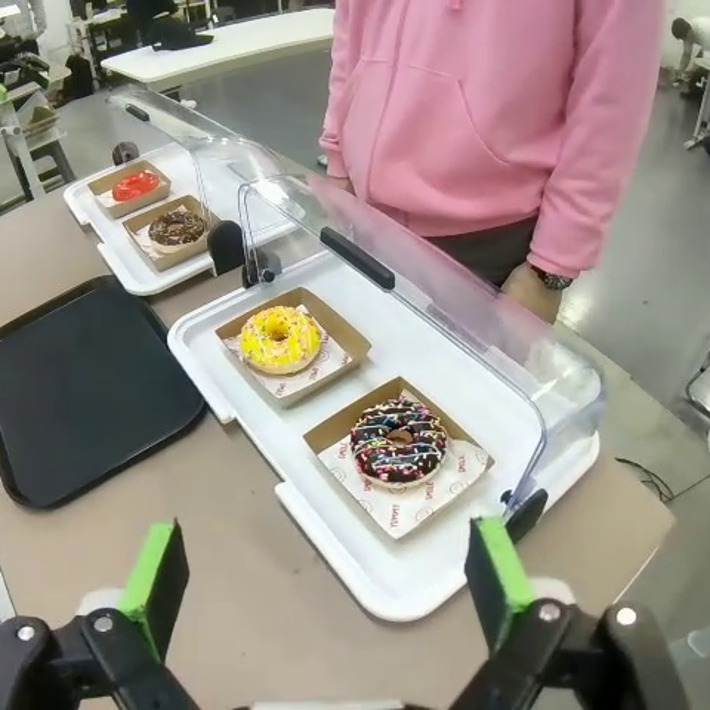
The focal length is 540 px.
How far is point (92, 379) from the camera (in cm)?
67.2
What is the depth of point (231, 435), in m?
0.556
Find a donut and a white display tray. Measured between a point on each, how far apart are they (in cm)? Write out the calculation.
Donut: at (398, 437), depth ~ 49.8 cm
White display tray: at (398, 577), depth ~ 41.8 cm
Gap in the image plane ~ 10.9 cm
Depth gap = 49.8 - 41.8 = 8.0 cm
Total distance = sqrt(gap in the image plane**2 + depth gap**2) = sqrt(10.9**2 + 8.0**2) = 13.5 cm
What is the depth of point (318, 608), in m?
0.416
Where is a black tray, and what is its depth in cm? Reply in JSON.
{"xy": [86, 392], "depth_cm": 65.7}
